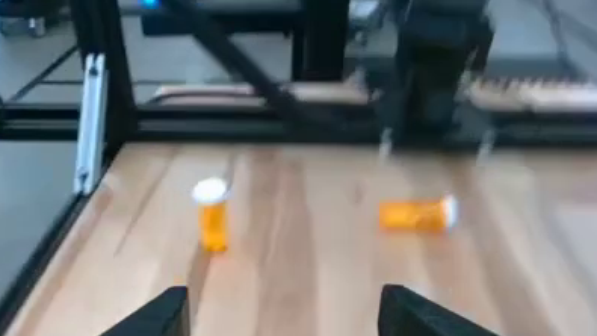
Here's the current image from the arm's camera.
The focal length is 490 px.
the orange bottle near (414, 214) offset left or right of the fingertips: 144 millimeters to the right
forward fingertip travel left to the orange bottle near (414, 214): 317 millimeters
